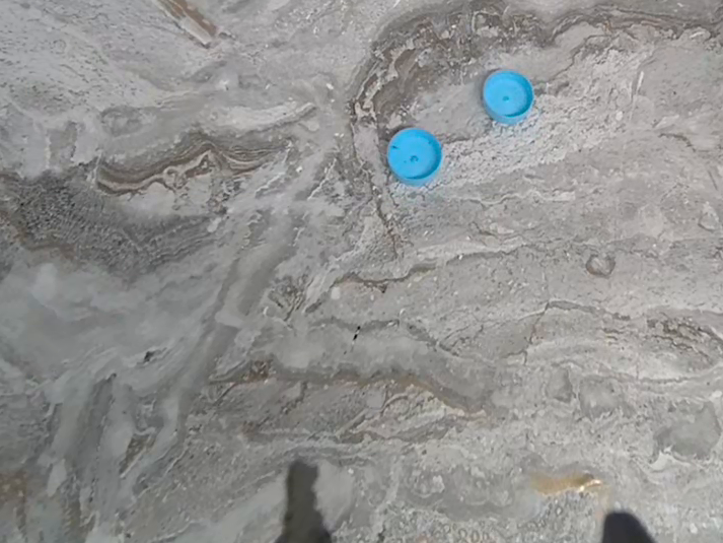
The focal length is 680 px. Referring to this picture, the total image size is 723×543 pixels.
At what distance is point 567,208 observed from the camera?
32.1 cm

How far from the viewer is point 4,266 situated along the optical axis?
32.4 cm

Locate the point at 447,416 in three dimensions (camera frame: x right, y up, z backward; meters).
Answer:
(0.039, -0.056, -0.298)

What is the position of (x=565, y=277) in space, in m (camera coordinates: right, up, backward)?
(0.096, -0.002, -0.312)

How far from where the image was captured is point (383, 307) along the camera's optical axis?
312 mm

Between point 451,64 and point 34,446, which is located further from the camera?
point 451,64

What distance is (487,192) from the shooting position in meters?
0.325

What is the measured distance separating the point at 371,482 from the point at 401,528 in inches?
0.79

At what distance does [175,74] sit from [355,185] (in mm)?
105

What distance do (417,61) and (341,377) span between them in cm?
15.3

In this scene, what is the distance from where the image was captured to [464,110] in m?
0.337

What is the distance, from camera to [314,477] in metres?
0.295

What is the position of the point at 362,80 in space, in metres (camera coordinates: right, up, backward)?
(0.002, 0.092, -0.344)

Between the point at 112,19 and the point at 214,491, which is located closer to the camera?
the point at 214,491

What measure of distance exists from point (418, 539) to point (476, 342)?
77mm

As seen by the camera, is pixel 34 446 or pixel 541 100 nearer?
pixel 34 446

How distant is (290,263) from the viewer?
31.9 centimetres

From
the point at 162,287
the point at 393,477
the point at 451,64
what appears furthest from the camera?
the point at 451,64

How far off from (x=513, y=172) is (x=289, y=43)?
131mm

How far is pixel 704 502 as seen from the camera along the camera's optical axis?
0.934ft

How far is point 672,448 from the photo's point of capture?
11.43 inches

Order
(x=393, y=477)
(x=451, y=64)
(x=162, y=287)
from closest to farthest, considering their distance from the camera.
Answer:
(x=393, y=477) → (x=162, y=287) → (x=451, y=64)
